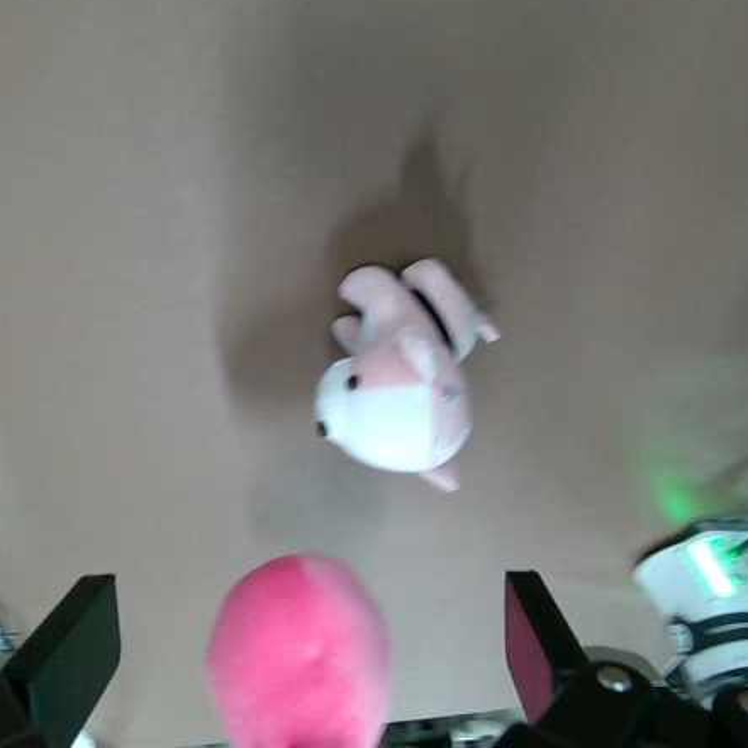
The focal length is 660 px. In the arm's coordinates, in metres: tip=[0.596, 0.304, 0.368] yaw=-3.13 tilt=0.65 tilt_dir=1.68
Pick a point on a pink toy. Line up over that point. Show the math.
Pink toy: at (390, 404)
Going straight down, the gripper lands at: (292, 46)
Offset right in the picture ≈ 0.055 m
Offset up in the picture ≈ -0.195 m
Picture right, in the arm's axes = (cos(yaw), sin(yaw)) = (cos(-3.13), sin(-3.13)) = (-1.000, -0.012)
Picture up, in the arm's axes = (-sin(yaw), cos(yaw)) = (0.012, -1.000)
Move = offset right × picture right + offset up × picture up = 0.055 × (-1.000, -0.012) + (-0.195) × (0.012, -1.000) = (-0.057, 0.194) m
Goal = tip + move = (0.596, 0.304) + (-0.057, 0.194) = (0.539, 0.498) m
Distance to move = √((-0.057)² + 0.194²) = 0.202 m
Already lined up (within 0.02 m)? 0.202 ≥ 0.02, so no
